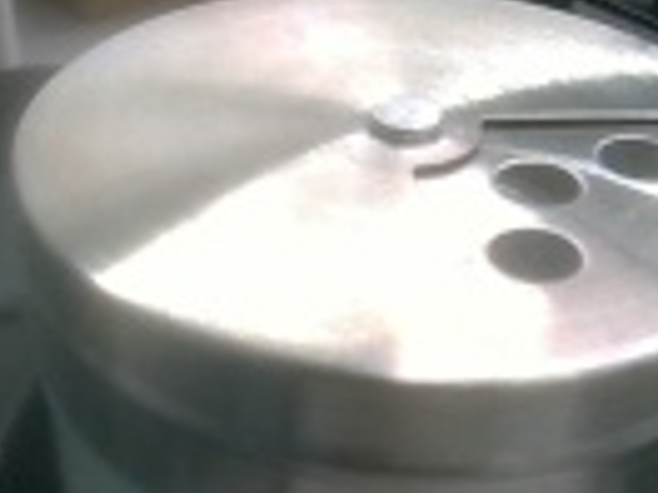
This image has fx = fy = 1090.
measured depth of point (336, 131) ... 0.061 meters
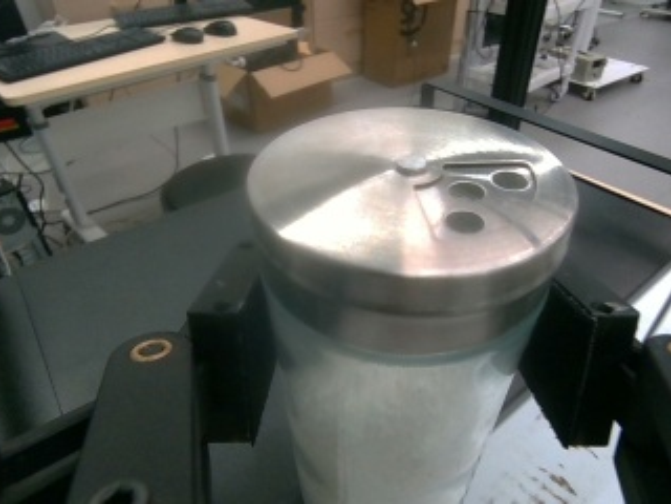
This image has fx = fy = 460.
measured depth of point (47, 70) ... 1.082 meters
